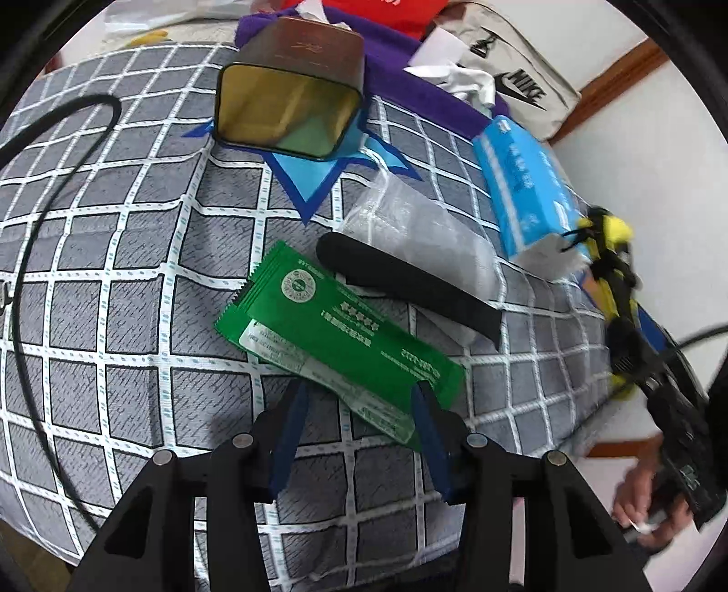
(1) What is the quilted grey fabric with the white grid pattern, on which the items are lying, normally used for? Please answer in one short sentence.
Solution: It is normally used to cover a surface such as a bed or a table.
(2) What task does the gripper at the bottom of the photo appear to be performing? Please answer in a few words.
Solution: Picking up a green packet.
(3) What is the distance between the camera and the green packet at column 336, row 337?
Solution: Approximately 13.1 cm.
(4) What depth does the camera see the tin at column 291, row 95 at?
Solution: Approximately 11.0 cm.
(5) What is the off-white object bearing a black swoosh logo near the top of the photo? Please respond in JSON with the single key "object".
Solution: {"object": "Nike bag"}
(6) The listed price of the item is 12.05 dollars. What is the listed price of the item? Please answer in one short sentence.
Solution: The listed price of the item is 12.05 dollars.
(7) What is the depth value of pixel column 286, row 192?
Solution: Approximately 14.2 cm.
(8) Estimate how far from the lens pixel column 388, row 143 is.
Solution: Approximately 18.8 cm.
